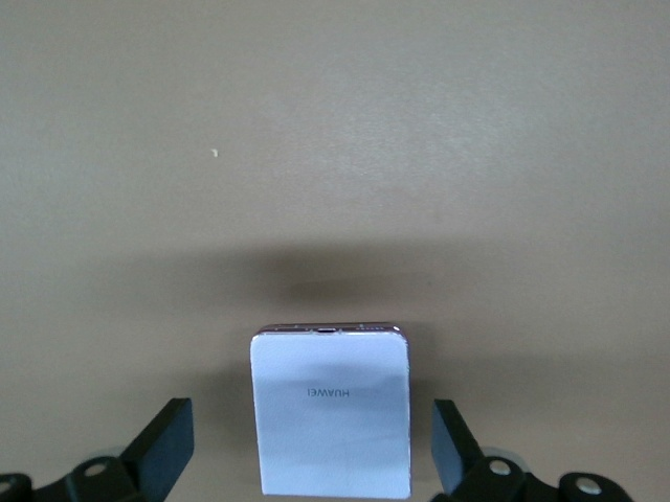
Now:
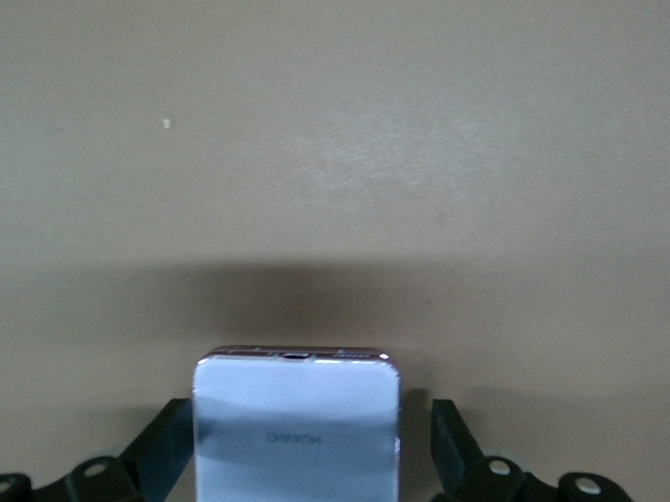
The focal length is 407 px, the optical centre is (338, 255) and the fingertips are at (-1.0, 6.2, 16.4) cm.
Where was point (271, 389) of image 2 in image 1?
[309, 356]
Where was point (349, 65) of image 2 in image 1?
[357, 95]
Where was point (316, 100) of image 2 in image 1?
[332, 126]
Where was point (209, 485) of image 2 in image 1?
[266, 429]
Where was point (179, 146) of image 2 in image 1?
[226, 171]
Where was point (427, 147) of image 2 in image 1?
[424, 159]
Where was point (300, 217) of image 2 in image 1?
[324, 221]
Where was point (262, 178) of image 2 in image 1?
[292, 192]
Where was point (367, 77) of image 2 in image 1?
[373, 105]
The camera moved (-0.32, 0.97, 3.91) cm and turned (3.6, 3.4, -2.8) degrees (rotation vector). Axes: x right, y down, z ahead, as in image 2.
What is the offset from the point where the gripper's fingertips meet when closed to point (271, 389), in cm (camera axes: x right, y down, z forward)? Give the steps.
In image 1: (309, 356)
Lens distortion: small
Without the rotation = (309, 356) rotated by (-3.6, -3.4, 2.8) degrees = (278, 382)
Parallax in x = 278 - 271 = 7 px, too small to triangulate
Depth: about 14.2 cm
Right of the camera = (x - centre x) * depth / focal length = (271 - 338) * 14.2 / 407 = -2.3 cm
Down from the camera = (y - centre y) * depth / focal length = (389 - 255) * 14.2 / 407 = 4.7 cm
Offset = (right, down, depth) - fingertips = (-2.3, 4.7, 14.2) - (-1.0, 6.2, 16.4) = (-1.3, -1.5, -2.2) cm
If I closed now, would that point be between the fingertips? maybe
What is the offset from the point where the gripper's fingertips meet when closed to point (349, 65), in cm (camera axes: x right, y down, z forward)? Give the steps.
In image 1: (357, 95)
Lens distortion: small
Without the rotation = (357, 95) rotated by (-3.6, -3.4, 2.8) degrees = (340, 125)
Parallax in y = 125 - 65 = 60 px
Pixels from centre = 125 - 255 = -130 px
Depth = (focal length * move down - pixels from centre * move ahead) / parallax = (407 * 0.97 - (-130) * 3.91) / 60 = (394.79 - (-508.3)) / 60 = 903.09 / 60 = 15.1 cm
Right of the camera = (x - centre x) * depth / focal length = (349 - 338) * 15.1 / 407 = 0.4 cm
Down from the camera = (y - centre y) * depth / focal length = (65 - 255) * 15.1 / 407 = -7.0 cm
Offset = (right, down, depth) - fingertips = (0.4, -7.0, 15.1) - (-1.0, 6.2, 16.4) = (1.4, -13.2, -1.3) cm
If I closed now, would that point be between the fingertips? no
